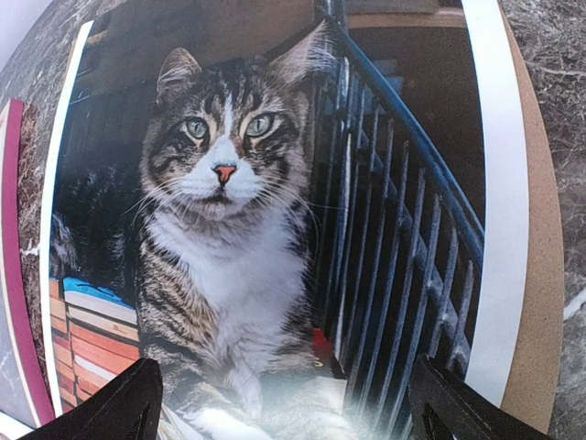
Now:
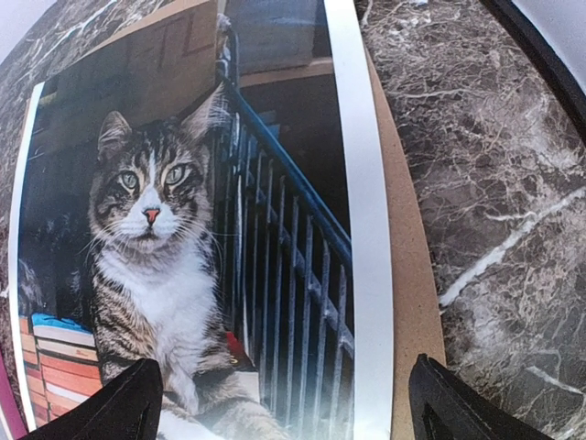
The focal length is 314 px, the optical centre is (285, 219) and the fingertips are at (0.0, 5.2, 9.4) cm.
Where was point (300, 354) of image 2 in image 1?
[404, 363]
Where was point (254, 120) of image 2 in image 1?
[368, 68]
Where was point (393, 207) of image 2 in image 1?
[533, 198]
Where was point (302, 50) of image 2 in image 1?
out of view
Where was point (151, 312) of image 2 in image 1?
[214, 293]
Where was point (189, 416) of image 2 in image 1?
[247, 419]
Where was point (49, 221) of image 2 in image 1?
[91, 173]
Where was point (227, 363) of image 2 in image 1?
[308, 366]
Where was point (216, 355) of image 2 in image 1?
[296, 354]
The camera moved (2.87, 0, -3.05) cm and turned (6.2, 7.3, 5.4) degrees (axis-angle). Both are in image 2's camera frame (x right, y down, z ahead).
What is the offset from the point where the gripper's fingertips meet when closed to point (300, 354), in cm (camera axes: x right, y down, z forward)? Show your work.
Same point in image 1: (404, 363)
Lens distortion: too large to triangulate
Depth ≈ 12.9 cm
Right of the camera ≈ 0.7 cm
Down from the camera ≈ 5.9 cm
Offset = (right, down, depth) − fingertips = (0.7, 5.9, 12.9) − (0.0, 5.2, 9.4) = (0.7, 0.7, 3.5) cm
Would the fingertips close on that exact spot? no
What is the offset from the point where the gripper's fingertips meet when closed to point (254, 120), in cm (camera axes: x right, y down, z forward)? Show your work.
Same point in image 1: (368, 68)
Lens distortion: too large to triangulate
Depth ≈ 15.2 cm
Right of the camera ≈ -1.6 cm
Down from the camera ≈ -5.0 cm
Offset = (right, down, depth) − fingertips = (-1.6, -5.0, 15.2) − (0.0, 5.2, 9.4) = (-1.6, -10.2, 5.8) cm
Would the fingertips close on that exact spot? no
